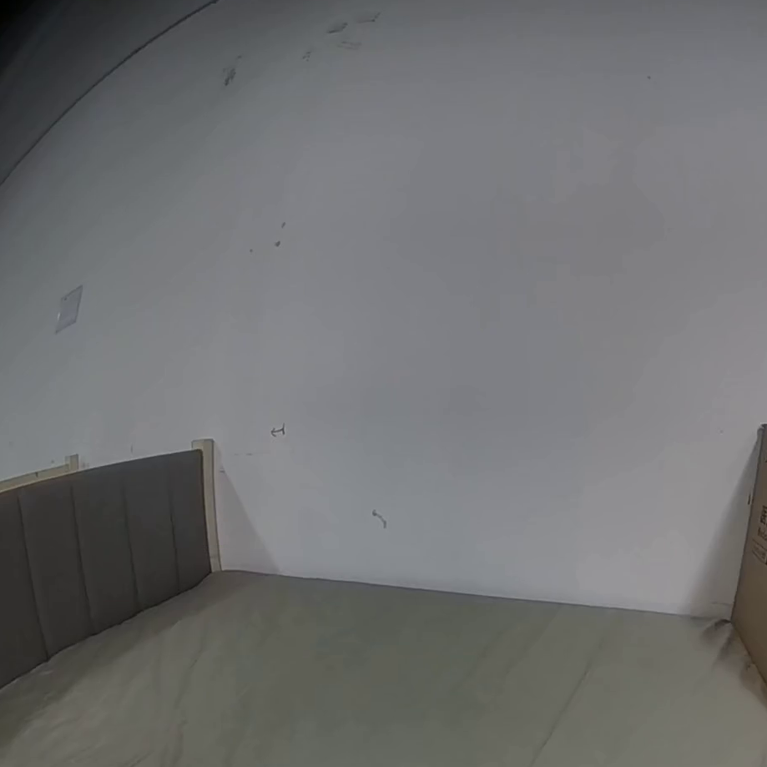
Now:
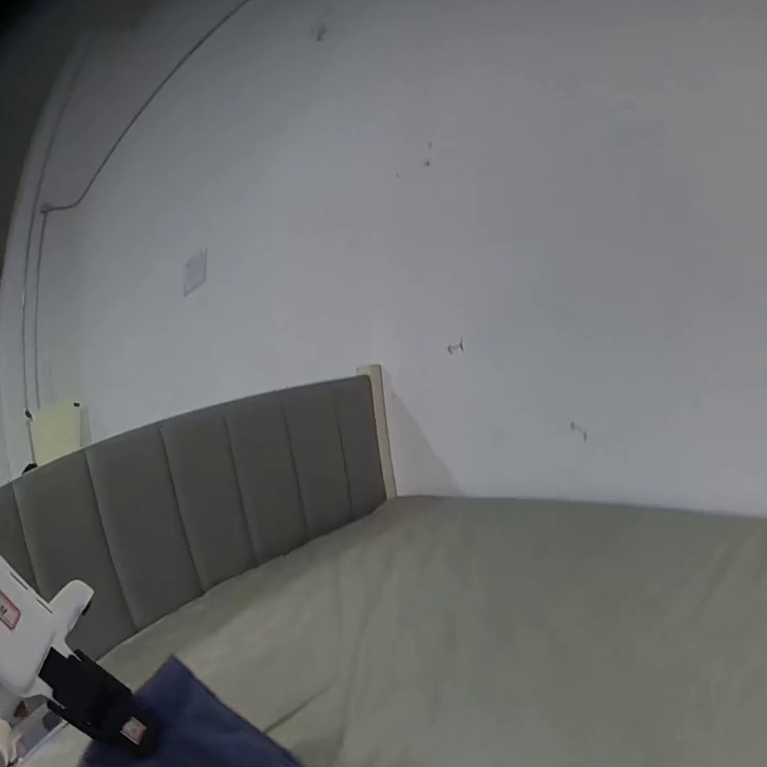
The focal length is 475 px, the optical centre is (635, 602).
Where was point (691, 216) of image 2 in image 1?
[492, 319]
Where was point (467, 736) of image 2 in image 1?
out of view
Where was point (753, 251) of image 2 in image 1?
[543, 354]
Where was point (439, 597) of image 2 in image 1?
[240, 677]
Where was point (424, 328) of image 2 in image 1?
[253, 408]
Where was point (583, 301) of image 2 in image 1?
[390, 396]
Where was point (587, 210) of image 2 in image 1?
[403, 308]
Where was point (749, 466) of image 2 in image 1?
[530, 553]
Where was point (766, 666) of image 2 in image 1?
[493, 743]
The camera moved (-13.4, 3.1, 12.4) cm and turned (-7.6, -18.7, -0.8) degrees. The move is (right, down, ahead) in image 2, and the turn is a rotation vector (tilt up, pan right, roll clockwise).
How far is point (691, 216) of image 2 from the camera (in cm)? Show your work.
In image 1: (492, 319)
Lens distortion: too large to triangulate
Depth: about 78.8 cm
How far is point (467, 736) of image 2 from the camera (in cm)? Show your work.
In image 1: out of view, so can't triangulate
Depth: about 41.4 cm
